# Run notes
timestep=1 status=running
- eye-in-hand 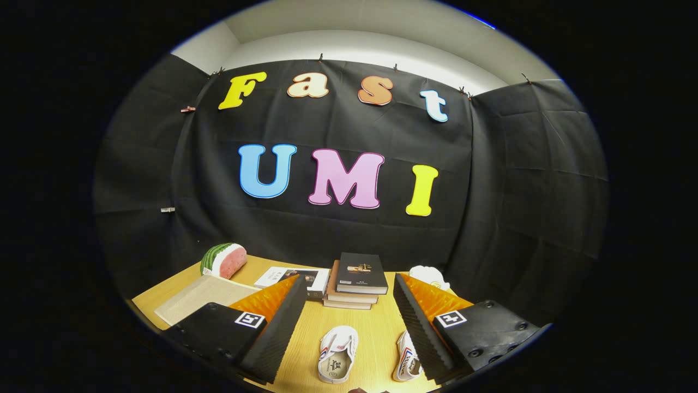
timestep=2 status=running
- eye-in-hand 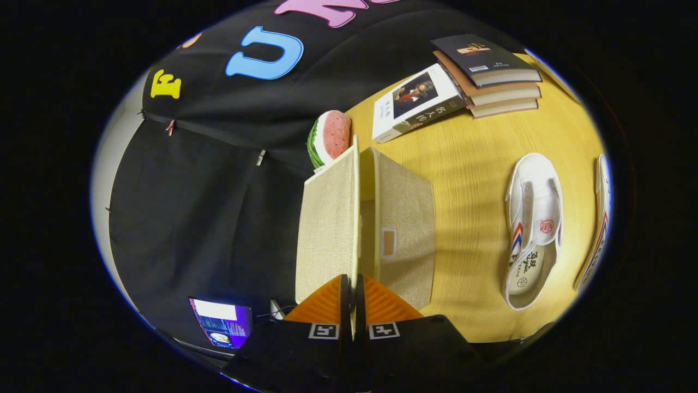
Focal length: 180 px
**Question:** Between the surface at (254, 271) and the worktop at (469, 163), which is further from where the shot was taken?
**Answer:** the surface at (254, 271)

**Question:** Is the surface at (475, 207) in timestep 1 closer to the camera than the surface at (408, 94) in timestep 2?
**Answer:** no

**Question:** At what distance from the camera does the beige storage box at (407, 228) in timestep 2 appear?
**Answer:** 23.2 cm

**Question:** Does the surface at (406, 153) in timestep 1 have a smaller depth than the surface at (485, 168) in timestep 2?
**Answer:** no

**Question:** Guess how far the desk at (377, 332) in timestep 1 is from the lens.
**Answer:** 39.2 cm

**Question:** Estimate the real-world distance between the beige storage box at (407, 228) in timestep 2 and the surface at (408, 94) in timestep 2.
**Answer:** 38.0 cm

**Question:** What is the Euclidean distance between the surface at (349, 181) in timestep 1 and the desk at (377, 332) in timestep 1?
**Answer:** 75.8 cm

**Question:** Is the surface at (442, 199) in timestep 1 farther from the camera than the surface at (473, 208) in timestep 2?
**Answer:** yes

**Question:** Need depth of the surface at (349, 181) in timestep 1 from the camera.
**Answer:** 89.1 cm

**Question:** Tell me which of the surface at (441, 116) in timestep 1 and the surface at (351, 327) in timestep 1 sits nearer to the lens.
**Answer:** the surface at (351, 327) in timestep 1

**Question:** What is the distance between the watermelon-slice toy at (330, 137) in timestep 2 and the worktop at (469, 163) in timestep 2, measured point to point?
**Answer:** 41.4 cm

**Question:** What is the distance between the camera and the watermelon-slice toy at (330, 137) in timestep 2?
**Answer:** 52.9 cm

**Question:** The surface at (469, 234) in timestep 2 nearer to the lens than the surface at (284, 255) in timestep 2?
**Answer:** yes

